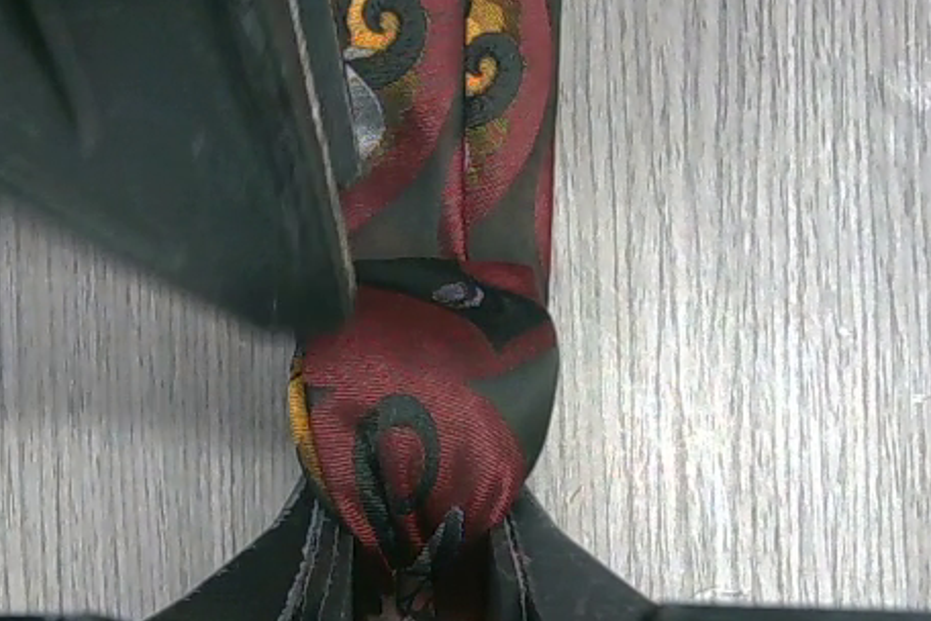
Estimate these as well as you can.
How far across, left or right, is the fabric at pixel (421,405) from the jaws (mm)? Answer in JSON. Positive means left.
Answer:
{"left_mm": -1}
